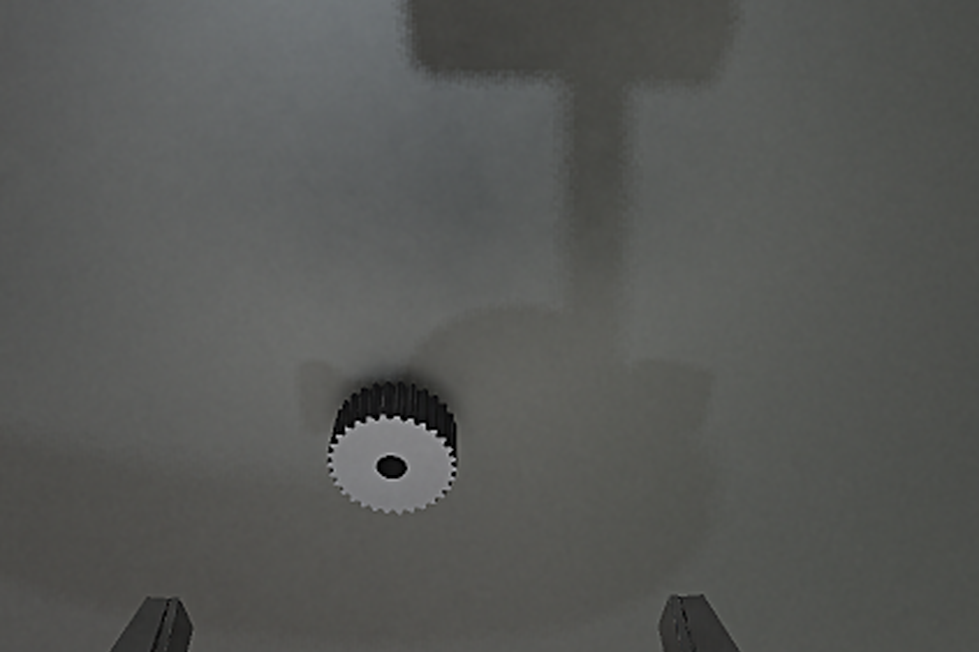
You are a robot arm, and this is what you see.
(1) Find the distance between the gear at (x=401, y=433) and the camera.
a: 18 centimeters b: 33 centimeters c: 107 centimeters d: 59 centimeters
Solution: a
(2) How far is it, along the gripper's heading, from the fingertips to the point at (x=459, y=442)?
a: 15 centimeters b: 5 centimeters c: 8 centimeters
Solution: c
(3) What's the forward offset of the point at (x=913, y=493) from the fingertips along the tool axis?
a: 4 centimeters b: 16 centimeters c: 8 centimeters
Solution: c
(4) In which direction and by how much should the end effector translate sideways to align with the point at (x=913, y=493)?
a: left 16 centimeters b: right 16 centimeters
Solution: b
